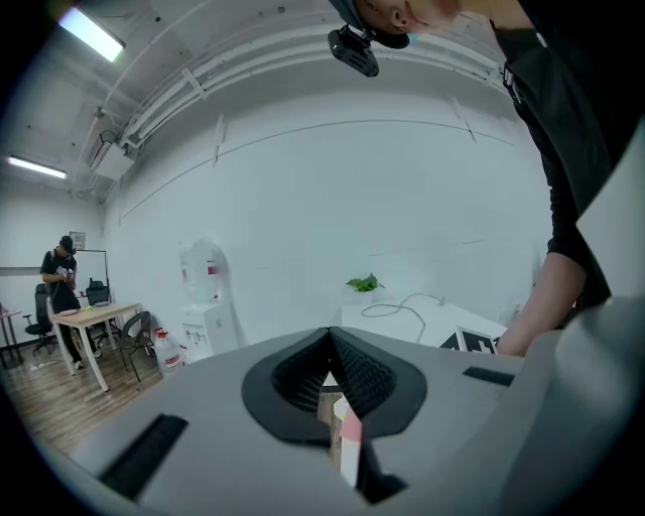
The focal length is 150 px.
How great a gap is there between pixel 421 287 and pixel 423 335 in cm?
58.4

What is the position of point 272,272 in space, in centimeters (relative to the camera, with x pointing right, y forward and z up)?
(-38.1, 105.5, -11.8)

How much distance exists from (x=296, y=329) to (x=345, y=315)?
446mm

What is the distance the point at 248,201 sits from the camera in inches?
42.49

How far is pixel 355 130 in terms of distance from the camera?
100.8 cm

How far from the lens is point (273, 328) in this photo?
3.453 ft

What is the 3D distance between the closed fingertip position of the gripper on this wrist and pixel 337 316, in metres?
0.975

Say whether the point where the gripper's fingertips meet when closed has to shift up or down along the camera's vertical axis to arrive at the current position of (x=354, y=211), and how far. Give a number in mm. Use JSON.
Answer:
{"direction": "up", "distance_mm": 363}

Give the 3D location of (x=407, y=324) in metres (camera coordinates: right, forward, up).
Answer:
(0.359, 0.588, -0.298)

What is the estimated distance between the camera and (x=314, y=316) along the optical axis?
3.360 feet

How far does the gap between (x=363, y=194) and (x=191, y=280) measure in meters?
1.345

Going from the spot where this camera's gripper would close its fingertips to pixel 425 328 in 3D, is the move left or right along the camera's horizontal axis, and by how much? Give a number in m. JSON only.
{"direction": "right", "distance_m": 0.396}

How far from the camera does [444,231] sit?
37.29 inches

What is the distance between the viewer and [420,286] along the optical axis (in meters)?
0.961

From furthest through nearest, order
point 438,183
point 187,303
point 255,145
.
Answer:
point 255,145
point 438,183
point 187,303

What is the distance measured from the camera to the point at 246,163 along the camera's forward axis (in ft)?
3.568

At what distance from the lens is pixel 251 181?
1.079 metres

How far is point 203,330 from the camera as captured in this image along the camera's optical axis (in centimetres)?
78.6

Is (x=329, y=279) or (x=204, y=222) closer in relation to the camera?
(x=329, y=279)

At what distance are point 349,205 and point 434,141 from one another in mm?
995

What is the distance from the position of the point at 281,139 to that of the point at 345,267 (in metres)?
1.165

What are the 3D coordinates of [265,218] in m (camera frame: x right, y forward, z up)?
(-0.444, 1.064, 0.282)

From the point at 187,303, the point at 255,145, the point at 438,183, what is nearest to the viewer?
the point at 187,303

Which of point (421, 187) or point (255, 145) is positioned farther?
point (255, 145)

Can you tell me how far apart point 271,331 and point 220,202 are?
1.144 metres

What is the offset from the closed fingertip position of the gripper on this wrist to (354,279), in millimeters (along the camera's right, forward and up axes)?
(178, 862, -99)

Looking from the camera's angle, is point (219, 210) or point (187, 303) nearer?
point (187, 303)
